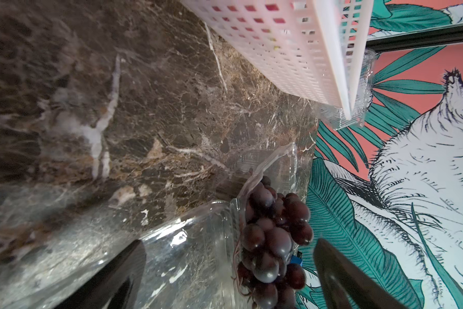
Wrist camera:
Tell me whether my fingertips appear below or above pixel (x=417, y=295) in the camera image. above
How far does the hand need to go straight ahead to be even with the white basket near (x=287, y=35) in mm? about 59 mm
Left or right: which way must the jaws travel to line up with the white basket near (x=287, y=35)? right
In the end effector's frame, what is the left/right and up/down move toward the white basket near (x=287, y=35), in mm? right: 36 mm / up: 98 mm
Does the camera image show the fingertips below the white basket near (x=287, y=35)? yes
